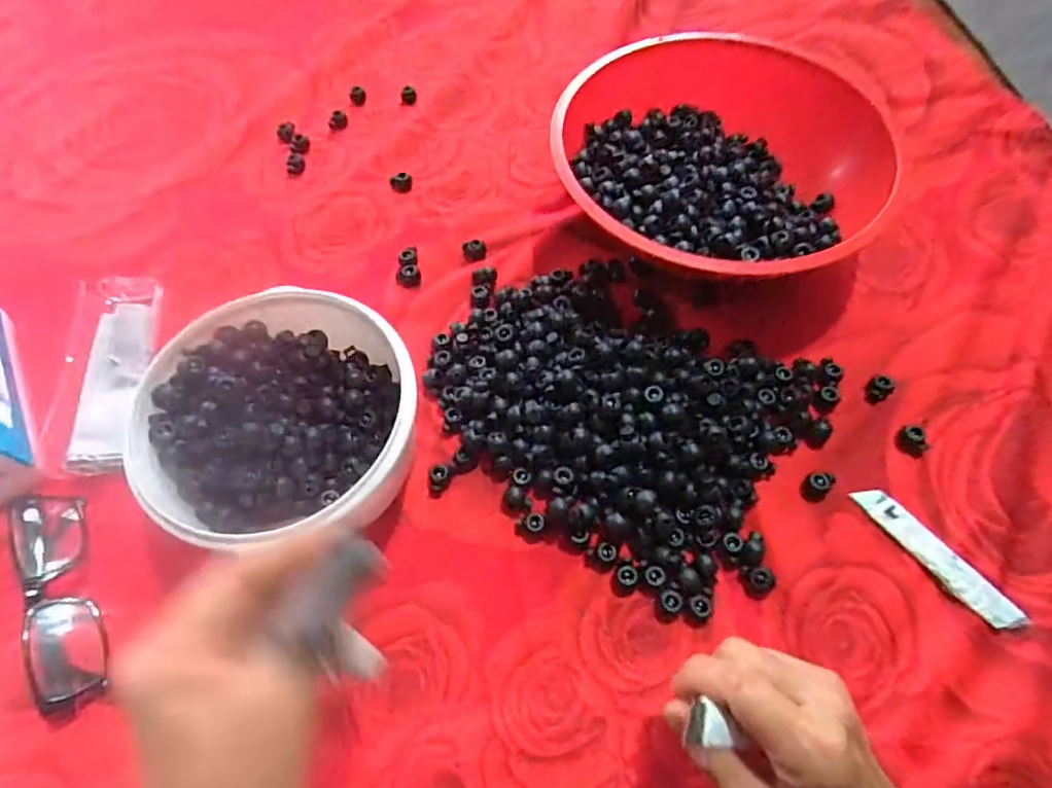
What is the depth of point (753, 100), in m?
0.412
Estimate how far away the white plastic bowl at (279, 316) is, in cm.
37.9
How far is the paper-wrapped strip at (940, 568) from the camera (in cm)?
35.6
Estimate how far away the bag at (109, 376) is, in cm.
42.5
